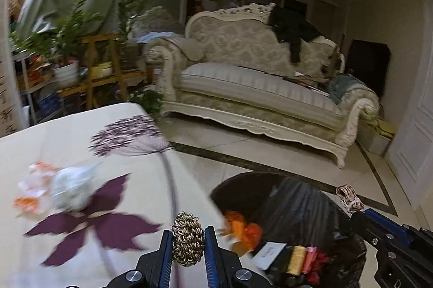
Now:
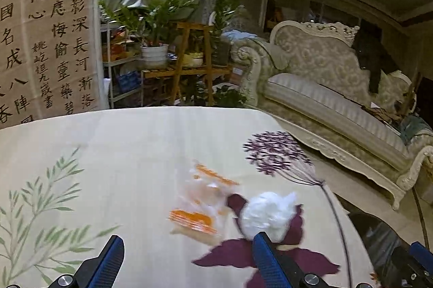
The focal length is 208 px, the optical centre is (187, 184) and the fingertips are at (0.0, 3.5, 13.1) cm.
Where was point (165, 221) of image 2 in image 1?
[12, 209]
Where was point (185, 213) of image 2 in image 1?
[21, 200]
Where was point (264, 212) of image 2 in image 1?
[60, 184]
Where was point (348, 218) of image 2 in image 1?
[190, 176]
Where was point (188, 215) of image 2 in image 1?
[22, 200]
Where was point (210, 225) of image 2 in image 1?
[37, 205]
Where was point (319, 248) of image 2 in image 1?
[138, 210]
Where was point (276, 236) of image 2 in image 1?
[72, 204]
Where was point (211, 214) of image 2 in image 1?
[37, 196]
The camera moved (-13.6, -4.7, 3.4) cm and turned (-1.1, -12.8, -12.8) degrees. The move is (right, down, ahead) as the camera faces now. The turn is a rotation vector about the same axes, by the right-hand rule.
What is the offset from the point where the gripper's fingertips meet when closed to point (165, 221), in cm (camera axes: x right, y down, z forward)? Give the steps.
Match in image 1: (12, 209)
Lens distortion: too large to triangulate
Depth ~ 18.3 cm
Right of the camera = (x - centre x) * depth / focal length = (165 - 187) * 18.3 / 208 = -1.9 cm
Down from the camera = (y - centre y) * depth / focal length = (221 - 184) * 18.3 / 208 = 3.3 cm
Offset = (right, down, depth) - fingertips = (-1.9, 3.3, 18.3) - (0.0, 3.5, 13.1) = (-1.9, -0.2, 5.2) cm
Between the fingers? no
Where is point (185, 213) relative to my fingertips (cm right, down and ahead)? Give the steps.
Match in image 1: (21, 200)
Lens distortion: too large to triangulate
Depth ~ 17.4 cm
Right of the camera = (x - centre x) * depth / focal length = (185 - 187) * 17.4 / 208 = -0.2 cm
Down from the camera = (y - centre y) * depth / focal length = (213 - 184) * 17.4 / 208 = 2.4 cm
Offset = (right, down, depth) - fingertips = (-0.2, 2.4, 17.4) - (0.0, 3.5, 13.1) = (-0.2, -1.1, 4.3) cm
Between the fingers? no
